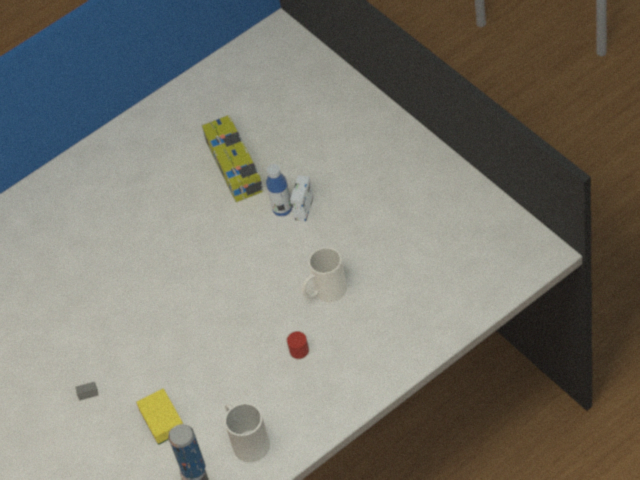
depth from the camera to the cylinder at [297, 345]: 3.84 meters
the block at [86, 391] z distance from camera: 3.86 meters
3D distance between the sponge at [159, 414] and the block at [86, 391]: 0.19 meters
